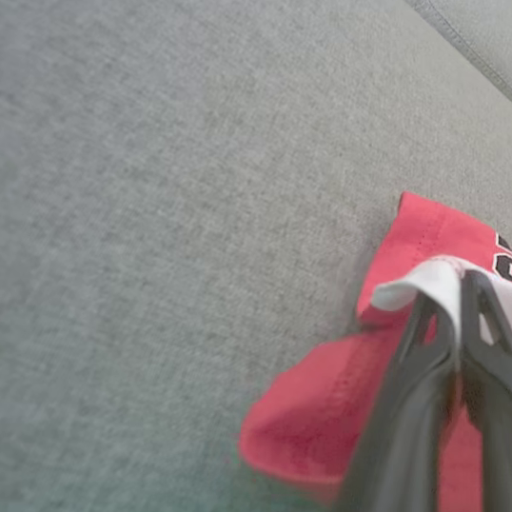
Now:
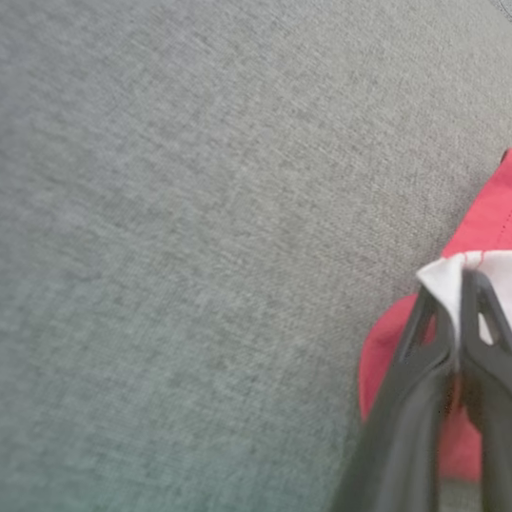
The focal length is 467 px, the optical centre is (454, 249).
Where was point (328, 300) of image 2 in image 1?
[163, 392]
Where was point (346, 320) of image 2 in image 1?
[186, 412]
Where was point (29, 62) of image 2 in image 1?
out of view
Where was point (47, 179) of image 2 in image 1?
out of view
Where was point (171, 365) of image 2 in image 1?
out of view
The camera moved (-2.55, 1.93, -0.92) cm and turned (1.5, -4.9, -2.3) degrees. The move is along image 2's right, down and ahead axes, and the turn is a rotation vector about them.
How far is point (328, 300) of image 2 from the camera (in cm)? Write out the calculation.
In image 1: (163, 392)
Lens distortion: too large to triangulate
Depth by eye ≈ 11.4 cm
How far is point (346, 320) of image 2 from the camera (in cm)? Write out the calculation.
In image 1: (186, 412)
Lens distortion: small
Corrected for the turn = (186, 412) rotated by (-1.5, 4.9, 2.3) degrees = (228, 409)
Parallax in x = 228 − 346 = -118 px
Pixels from centre = 228 − 454 = -226 px
Depth = (focal length × move right − pixels from centre × move ahead) ÷ parallax = (467 × (-2.55) − (-226) × (-0.92)) ÷ (-118) = (-1190.85 − 207.92) ÷ (-118) = -1398.77 ÷ (-118) = 11.9 cm
